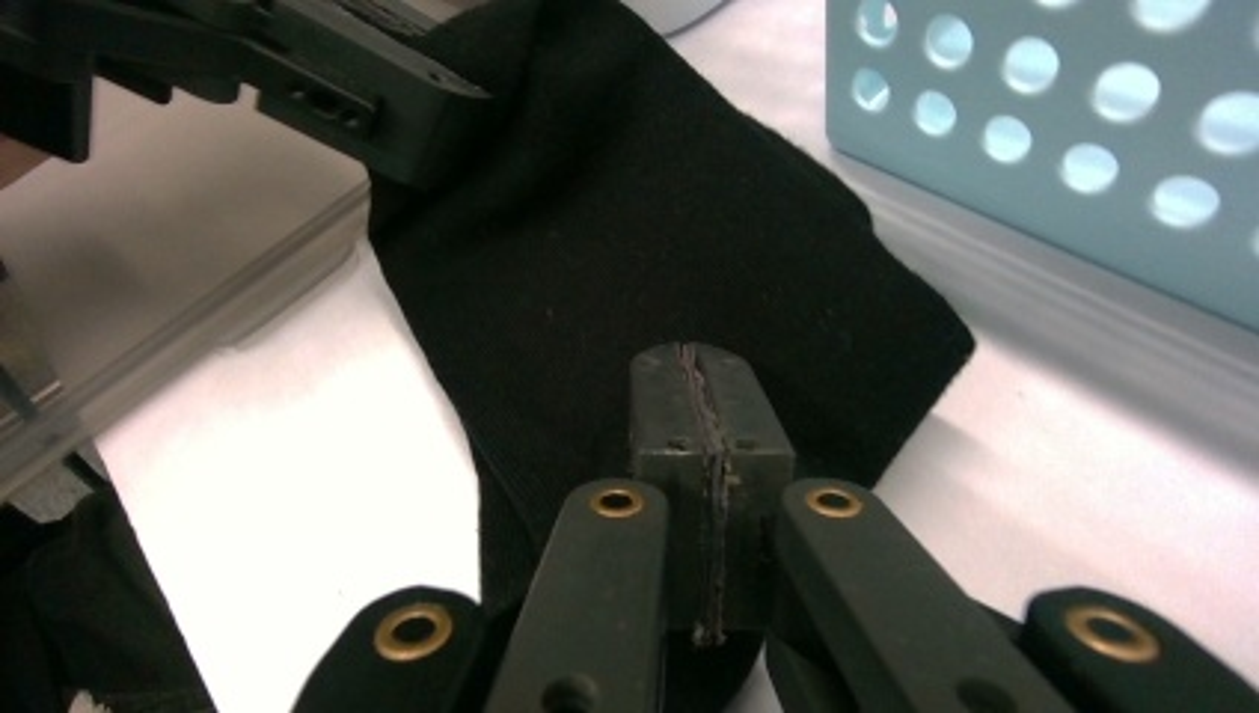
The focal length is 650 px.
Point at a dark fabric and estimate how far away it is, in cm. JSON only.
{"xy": [630, 227], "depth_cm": 13.6}
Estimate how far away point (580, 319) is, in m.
0.130
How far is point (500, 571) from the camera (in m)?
0.099
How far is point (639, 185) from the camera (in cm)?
13.8
